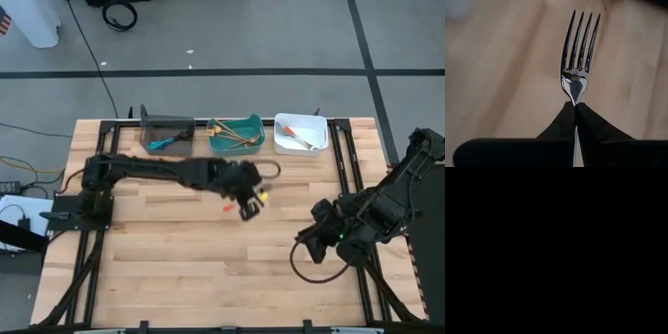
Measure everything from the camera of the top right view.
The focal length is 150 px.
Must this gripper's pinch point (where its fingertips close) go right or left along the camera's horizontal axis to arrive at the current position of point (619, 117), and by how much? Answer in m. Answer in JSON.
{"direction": "right", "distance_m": 0.098}

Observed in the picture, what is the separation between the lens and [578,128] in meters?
0.091

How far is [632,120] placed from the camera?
0.876ft

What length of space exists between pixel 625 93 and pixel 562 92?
12.2cm

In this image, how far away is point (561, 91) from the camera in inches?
10.54

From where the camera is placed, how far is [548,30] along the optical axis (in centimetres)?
29.7

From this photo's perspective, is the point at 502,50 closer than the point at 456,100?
No

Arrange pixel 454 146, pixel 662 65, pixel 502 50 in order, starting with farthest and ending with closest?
pixel 662 65, pixel 502 50, pixel 454 146

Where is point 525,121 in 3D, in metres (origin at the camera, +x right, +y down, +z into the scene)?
(-0.050, 0.062, 0.248)

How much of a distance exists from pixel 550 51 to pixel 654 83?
0.714 feet

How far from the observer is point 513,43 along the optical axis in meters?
0.282

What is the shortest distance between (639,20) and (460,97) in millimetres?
387

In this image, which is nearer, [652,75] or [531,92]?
[531,92]

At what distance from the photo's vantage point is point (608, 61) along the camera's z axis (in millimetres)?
293

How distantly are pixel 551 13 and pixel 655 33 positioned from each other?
0.234 meters

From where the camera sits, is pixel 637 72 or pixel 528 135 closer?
pixel 528 135

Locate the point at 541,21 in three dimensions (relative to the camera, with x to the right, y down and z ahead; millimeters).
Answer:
(-29, -123, 300)

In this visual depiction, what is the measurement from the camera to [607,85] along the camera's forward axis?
27.9 cm

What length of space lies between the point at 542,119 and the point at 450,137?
0.139 meters

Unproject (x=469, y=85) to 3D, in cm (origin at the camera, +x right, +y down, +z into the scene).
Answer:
(-14.3, 0.3, 25.5)

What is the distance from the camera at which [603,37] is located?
1.003 feet

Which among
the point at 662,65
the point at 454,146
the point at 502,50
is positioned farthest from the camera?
the point at 662,65

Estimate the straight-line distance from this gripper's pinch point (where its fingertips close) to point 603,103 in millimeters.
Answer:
176

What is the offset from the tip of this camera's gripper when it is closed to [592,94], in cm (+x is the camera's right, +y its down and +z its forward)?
(5.0, 0.1, 16.3)

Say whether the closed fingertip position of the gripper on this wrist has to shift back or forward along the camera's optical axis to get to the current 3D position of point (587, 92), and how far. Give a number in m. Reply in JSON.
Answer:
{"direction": "forward", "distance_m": 0.163}

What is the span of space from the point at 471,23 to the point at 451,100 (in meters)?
0.144

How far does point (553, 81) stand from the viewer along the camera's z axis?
27.0 centimetres
